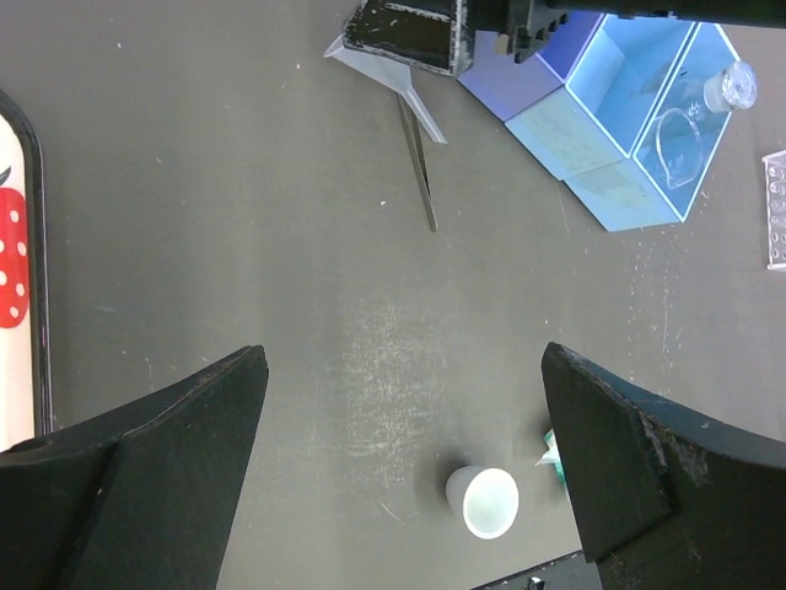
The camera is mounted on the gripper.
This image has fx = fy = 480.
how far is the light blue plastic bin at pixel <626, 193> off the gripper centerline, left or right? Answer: Right 17.6 cm
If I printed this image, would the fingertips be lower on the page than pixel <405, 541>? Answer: No
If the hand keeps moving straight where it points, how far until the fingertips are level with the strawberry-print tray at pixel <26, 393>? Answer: Roughly 3.4 cm
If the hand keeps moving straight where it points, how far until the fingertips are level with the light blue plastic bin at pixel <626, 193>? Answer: Roughly 22.4 cm
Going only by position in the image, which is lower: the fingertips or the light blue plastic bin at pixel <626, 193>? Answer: The fingertips
